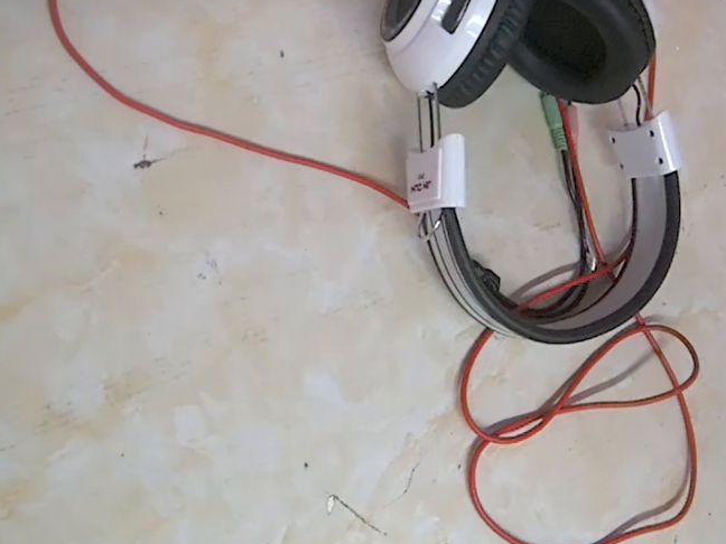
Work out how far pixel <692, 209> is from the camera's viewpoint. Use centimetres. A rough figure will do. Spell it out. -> Forty-nine centimetres
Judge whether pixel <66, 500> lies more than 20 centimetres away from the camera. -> Yes
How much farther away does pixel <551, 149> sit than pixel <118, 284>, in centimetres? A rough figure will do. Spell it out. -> Ten centimetres
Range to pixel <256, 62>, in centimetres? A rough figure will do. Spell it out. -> Forty centimetres
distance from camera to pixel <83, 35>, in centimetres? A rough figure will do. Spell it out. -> Thirty-seven centimetres
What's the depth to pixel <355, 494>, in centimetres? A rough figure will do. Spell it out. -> Thirty-nine centimetres
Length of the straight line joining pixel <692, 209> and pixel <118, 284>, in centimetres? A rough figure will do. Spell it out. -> Thirty-six centimetres
